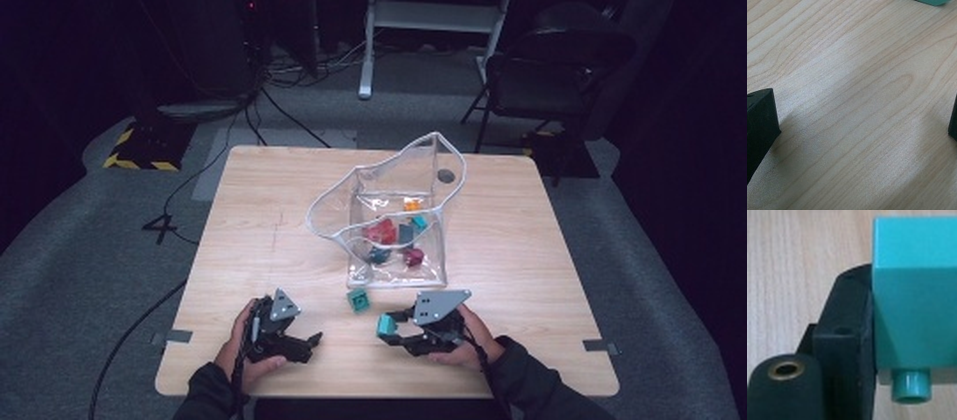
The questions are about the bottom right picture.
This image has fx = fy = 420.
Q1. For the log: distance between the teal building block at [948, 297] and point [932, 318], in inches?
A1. roughly 0.2 inches

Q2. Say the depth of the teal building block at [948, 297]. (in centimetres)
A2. roughly 8.7 centimetres

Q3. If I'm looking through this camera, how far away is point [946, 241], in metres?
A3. roughly 0.088 metres

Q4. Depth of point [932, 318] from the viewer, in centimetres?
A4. roughly 8.9 centimetres

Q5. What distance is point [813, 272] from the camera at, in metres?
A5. roughly 0.180 metres

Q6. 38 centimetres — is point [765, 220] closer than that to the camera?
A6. yes

